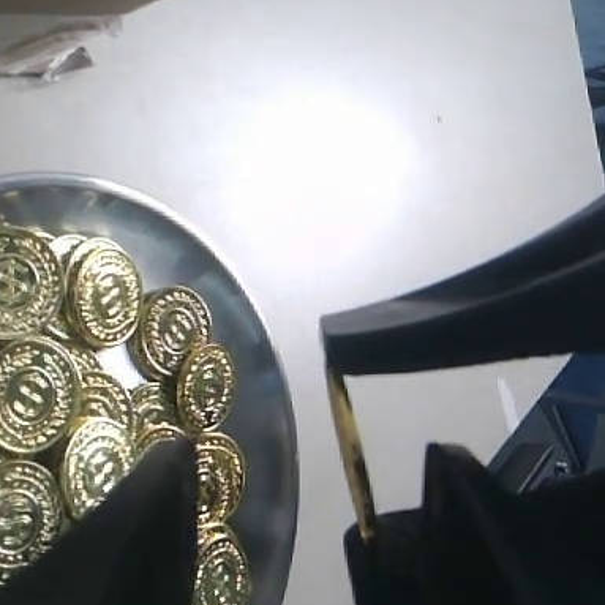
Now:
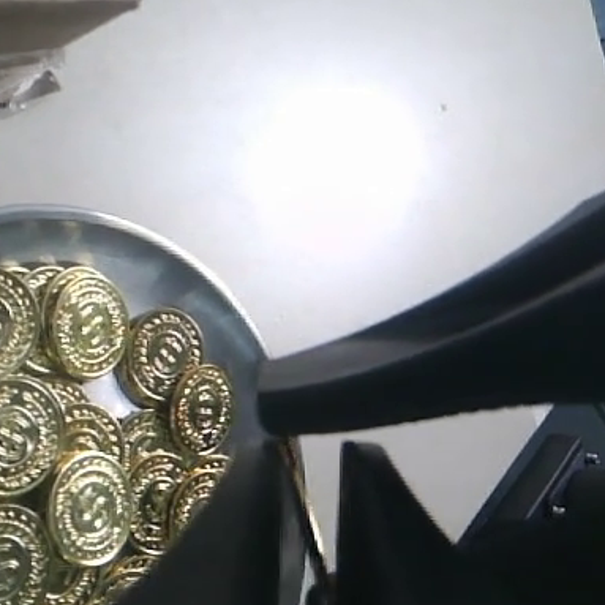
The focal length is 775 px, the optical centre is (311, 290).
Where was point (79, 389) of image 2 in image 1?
[94, 357]
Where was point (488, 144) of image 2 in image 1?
[478, 158]
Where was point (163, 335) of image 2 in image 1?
[174, 312]
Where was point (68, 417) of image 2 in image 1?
[83, 383]
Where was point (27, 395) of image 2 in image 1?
[47, 357]
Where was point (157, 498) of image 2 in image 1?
hidden
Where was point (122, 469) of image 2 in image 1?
[130, 438]
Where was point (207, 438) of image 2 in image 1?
[209, 416]
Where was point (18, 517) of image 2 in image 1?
[33, 474]
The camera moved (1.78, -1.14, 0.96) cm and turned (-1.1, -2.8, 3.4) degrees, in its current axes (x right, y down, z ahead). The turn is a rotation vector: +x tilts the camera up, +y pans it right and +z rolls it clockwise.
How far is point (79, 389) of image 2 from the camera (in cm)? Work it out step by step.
Match in image 1: (94, 357)
Lens distortion: small
Without the rotation = (94, 357) rotated by (1.1, 2.8, -3.4) degrees = (138, 353)
Parallax in x = 138 - 79 = 59 px
Pixels from centre = 138 - 311 = -173 px
Depth = (focal length * move right - pixels from centre * move ahead) / parallax = (775 * 1.78 - (-173) * 0.96) / 59 = (1379.5 - (-166.08)) / 59 = 1545.58 / 59 = 26.2 cm
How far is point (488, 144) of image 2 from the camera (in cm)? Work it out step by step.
Match in image 1: (478, 158)
Lens distortion: small
Without the rotation = (478, 158) rotated by (1.1, 2.8, -3.4) degrees = (510, 130)
Parallax in x = 510 - 488 = 22 px
Pixels from centre = 510 - 311 = 199 px
Depth = (focal length * move right - pixels from centre * move ahead) / parallax = (775 * 1.78 - 199 * 0.96) / 22 = (1379.5 - 191.04) / 22 = 1188.46 / 22 = 54.0 cm
